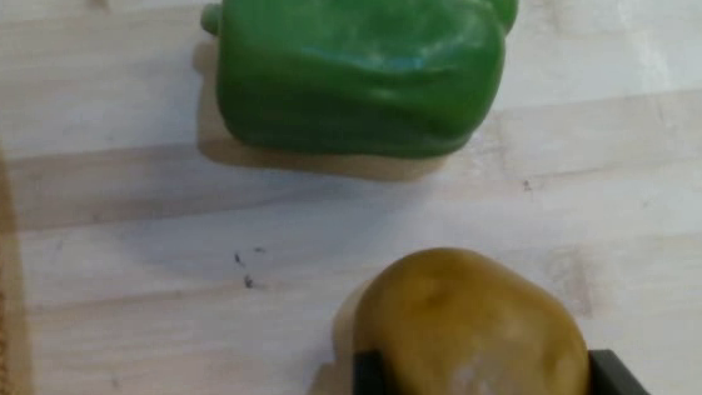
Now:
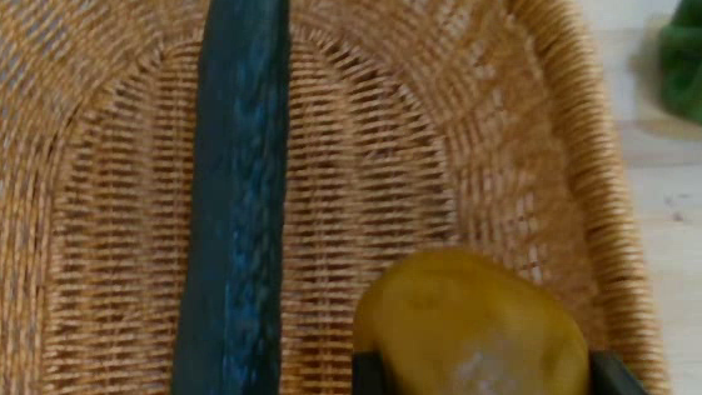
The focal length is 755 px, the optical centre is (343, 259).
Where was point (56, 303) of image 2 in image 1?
out of view
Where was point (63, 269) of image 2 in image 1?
out of view
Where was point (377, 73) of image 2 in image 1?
out of view
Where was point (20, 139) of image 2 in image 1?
out of view
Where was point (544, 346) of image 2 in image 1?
moved
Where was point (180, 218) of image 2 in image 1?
out of view
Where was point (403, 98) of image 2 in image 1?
out of view
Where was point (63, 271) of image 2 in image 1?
out of view
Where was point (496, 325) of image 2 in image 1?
moved
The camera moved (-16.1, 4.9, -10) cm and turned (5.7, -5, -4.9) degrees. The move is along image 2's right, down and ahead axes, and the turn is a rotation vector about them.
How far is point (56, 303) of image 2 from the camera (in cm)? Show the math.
In image 1: out of view, so can't triangulate
Depth ≈ 31.4 cm
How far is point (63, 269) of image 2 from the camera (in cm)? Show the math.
In image 1: out of view, so can't triangulate
Depth ≈ 31.8 cm
